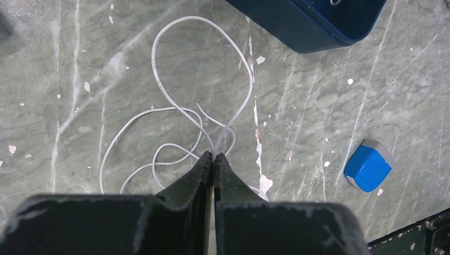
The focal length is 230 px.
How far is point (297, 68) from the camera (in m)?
0.22
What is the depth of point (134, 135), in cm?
18.6
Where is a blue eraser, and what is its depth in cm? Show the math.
Position in the image: (372, 162)
Edges: (354, 185), (384, 146)
Size in the image = √((384 - 354)² + (185 - 146)²) = 49 px
Actual size ≈ 5.5 cm
Distance from the camera = focal length · actual size / size in the image = 230 · 5.5 / 49 = 25.8 cm
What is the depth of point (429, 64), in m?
0.28
